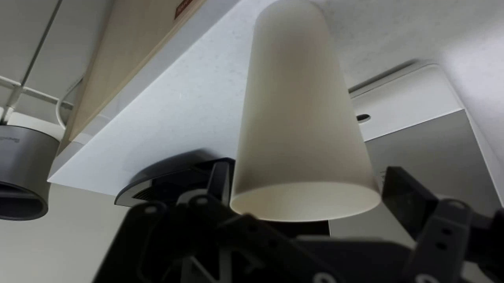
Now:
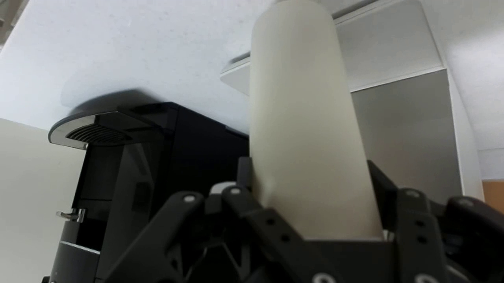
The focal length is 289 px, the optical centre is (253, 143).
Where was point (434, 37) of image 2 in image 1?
[452, 87]
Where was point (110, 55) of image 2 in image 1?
[187, 125]
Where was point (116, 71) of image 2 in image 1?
[188, 137]
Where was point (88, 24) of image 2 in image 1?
[179, 104]
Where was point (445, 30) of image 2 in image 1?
[458, 80]
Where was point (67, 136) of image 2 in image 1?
[132, 197]
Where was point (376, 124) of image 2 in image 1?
[414, 158]
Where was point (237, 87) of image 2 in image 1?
hidden
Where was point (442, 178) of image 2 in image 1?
[482, 195]
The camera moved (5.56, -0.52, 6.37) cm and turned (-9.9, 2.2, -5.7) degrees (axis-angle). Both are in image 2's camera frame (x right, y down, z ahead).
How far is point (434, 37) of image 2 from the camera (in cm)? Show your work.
Match in image 1: (452, 87)
Lens distortion: small
Corrected for the turn = (452, 87) rotated by (9.9, -2.2, 5.7) degrees = (451, 56)
Disparity in y = 56 - 37 = 19 px
Pixels from centre = 56 - 143 = -87 px
Depth = (focal length × move down - pixels from centre × move ahead) / disparity = (289 × (-0.52) - (-87) × 6.37) / 19 = (-150.28 - (-554.19)) / 19 = 403.91 / 19 = 21.3 cm
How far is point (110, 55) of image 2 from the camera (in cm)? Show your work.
Match in image 1: (187, 125)
Lens distortion: small
Corrected for the turn = (187, 125) rotated by (9.9, -2.2, 5.7) degrees = (178, 66)
Disparity in x = 178 - 110 = 68 px
Pixels from centre = 178 - 253 = -75 px
Depth = (focal length × move right - pixels from centre × move ahead) / disparity = (289 × 5.56 - (-75) × 6.37) / 68 = (1606.84 - (-477.75)) / 68 = 2084.59 / 68 = 30.7 cm
